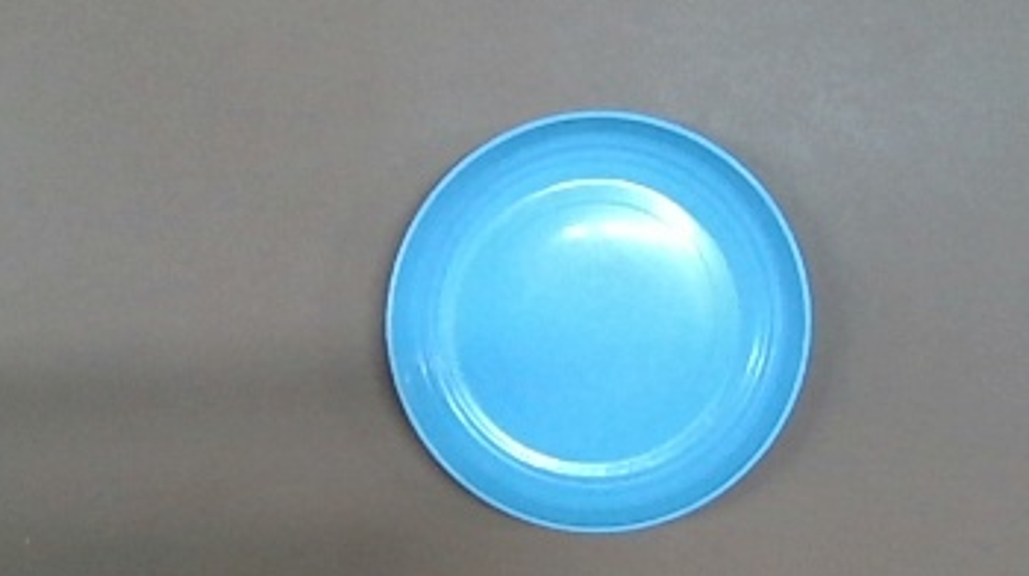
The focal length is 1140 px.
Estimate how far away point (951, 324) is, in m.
0.549
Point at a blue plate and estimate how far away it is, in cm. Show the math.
Pixel: (601, 301)
Endpoints: (386, 321), (809, 321)
Apparent size = 809 - 386 = 423 px
True size: about 19.8 cm
Depth = focal length * true size / apparent size = 1140 * 19.8 / 423 = 53.4 cm
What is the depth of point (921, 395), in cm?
55.5
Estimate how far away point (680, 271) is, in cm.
54.3
